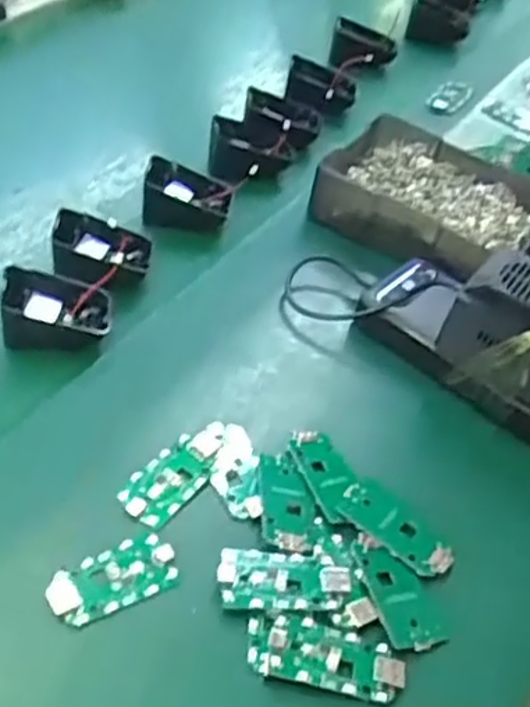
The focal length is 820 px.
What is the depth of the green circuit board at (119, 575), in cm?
39.9
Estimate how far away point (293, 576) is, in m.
0.399
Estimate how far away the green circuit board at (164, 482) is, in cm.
45.1
